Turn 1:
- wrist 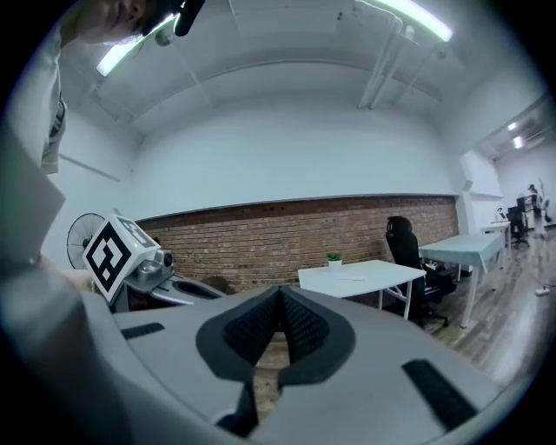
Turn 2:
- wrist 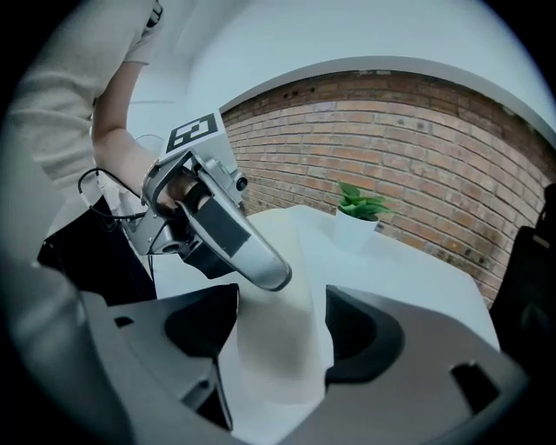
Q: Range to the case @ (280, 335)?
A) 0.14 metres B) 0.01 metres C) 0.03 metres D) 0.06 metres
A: A)
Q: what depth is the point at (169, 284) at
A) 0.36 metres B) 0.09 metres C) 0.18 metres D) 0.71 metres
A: C)
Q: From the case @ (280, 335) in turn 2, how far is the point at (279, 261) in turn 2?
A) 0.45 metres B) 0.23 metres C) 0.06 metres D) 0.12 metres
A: D)
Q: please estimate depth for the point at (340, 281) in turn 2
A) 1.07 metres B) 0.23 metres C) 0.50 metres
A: B)
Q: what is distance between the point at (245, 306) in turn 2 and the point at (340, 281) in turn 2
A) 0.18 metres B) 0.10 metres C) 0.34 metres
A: A)
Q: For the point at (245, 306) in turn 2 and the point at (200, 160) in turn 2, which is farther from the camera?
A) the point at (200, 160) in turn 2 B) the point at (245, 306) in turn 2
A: B)
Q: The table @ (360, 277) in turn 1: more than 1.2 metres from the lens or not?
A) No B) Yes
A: A)
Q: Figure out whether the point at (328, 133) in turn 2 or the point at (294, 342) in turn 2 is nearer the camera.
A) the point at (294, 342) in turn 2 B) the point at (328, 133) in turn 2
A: A)
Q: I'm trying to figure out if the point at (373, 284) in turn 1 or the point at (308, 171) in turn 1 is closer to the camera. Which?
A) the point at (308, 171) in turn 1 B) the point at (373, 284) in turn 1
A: B)
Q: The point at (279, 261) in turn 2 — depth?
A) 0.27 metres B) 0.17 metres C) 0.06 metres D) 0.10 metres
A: D)
